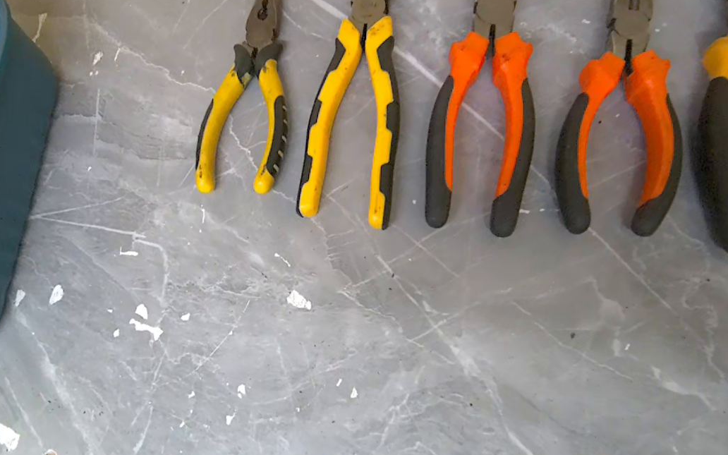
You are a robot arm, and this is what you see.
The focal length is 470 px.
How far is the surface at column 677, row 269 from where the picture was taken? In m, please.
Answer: 0.274
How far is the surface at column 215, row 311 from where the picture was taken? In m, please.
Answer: 0.278
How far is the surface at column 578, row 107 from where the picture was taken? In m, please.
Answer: 0.284
